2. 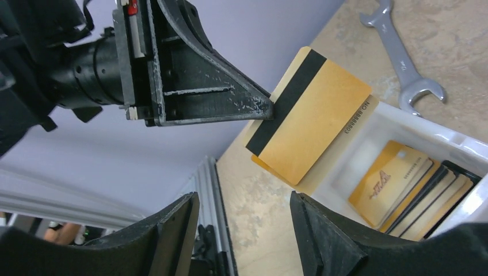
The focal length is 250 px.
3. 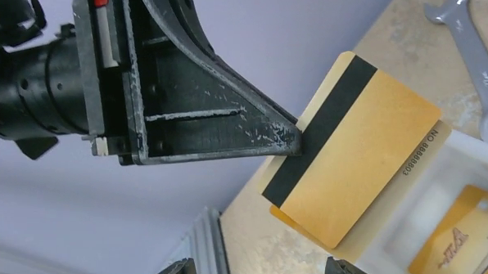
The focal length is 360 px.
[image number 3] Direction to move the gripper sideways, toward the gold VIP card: right.
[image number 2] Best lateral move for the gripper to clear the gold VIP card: left.
